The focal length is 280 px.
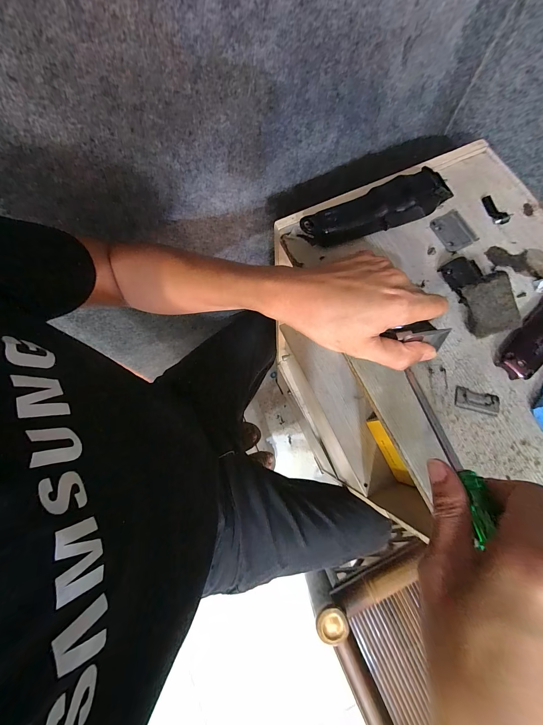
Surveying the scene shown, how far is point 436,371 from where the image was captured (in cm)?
29.3

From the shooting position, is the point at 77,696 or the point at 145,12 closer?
the point at 77,696

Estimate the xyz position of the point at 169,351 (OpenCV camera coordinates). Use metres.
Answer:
(-0.295, -0.033, 0.818)

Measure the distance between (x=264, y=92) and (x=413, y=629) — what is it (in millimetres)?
1100

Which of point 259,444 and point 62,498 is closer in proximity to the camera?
point 62,498

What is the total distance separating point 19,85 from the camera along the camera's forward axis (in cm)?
24.4

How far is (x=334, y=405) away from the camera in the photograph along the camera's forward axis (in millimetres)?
561

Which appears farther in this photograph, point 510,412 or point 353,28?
point 353,28

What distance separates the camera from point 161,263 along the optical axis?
302 mm

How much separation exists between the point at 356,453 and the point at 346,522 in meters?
0.164

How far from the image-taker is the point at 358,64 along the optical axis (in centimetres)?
35.6

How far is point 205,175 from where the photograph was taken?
0.395 m

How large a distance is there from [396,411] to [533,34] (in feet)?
1.475

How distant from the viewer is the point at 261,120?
358mm

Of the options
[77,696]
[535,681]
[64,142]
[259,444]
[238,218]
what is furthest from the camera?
[259,444]

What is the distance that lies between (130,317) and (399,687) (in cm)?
103.8

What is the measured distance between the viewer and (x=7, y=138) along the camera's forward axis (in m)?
0.270

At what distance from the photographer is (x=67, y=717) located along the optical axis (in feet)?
0.536

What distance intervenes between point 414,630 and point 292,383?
68.1cm

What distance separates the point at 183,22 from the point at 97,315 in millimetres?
456

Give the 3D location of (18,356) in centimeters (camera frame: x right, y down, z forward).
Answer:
(-19.2, -0.5, 21.4)

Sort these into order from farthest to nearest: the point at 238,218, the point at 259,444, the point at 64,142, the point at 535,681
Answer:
the point at 259,444 → the point at 238,218 → the point at 64,142 → the point at 535,681

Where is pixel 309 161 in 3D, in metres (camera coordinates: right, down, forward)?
(0.061, -0.321, 0.450)
